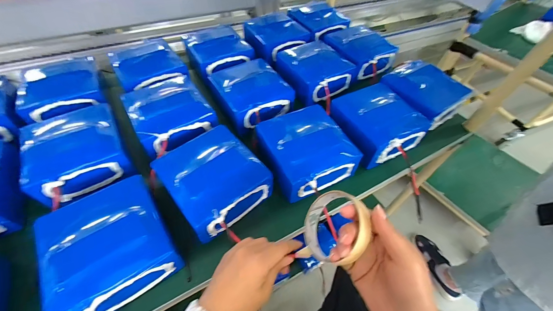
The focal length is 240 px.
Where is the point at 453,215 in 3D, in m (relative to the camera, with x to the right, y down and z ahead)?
(0.746, 0.252, 1.024)

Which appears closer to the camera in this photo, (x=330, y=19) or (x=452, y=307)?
(x=330, y=19)

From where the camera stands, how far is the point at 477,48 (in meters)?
0.688

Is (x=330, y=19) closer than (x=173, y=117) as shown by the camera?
No

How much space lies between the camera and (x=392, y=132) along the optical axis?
49.9cm

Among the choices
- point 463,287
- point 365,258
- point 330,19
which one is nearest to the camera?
point 365,258

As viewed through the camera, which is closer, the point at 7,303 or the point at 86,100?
the point at 7,303

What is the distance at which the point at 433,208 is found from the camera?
3.471 ft

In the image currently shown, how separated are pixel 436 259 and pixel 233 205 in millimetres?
1012

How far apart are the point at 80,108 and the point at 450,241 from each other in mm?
1349

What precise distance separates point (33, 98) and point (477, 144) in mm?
1604

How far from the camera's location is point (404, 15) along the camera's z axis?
5.522ft

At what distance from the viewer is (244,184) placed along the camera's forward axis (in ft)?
1.268

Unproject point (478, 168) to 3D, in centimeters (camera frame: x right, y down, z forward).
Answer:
(98.2, 6.2, 117.9)

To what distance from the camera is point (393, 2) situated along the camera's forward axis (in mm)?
1576

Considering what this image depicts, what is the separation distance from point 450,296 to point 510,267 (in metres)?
0.651

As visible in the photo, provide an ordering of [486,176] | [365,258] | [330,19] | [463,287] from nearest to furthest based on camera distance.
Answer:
1. [365,258]
2. [330,19]
3. [463,287]
4. [486,176]

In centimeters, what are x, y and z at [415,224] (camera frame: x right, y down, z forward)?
(61.2, 30.3, 106.5)

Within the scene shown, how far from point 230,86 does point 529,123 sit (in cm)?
158.2

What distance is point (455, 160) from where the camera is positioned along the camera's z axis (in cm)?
124.3

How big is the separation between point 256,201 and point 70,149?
13.01 inches

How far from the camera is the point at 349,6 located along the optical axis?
5.559 ft

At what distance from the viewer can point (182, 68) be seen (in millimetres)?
565
